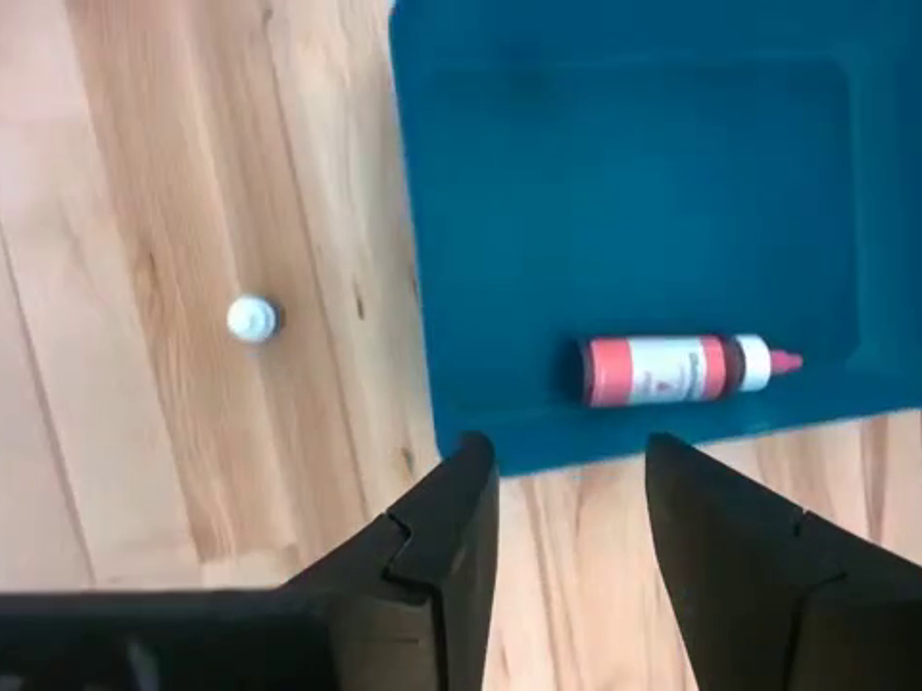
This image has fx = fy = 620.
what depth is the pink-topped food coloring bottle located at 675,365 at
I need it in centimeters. 28.8 centimeters from the camera.
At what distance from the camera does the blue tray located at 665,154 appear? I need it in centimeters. Maybe 31.5 centimeters.
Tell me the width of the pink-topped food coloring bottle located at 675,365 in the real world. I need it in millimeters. Just about 32 millimeters.
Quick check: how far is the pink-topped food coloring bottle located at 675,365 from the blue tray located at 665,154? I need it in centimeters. The distance is about 11.0 centimeters.
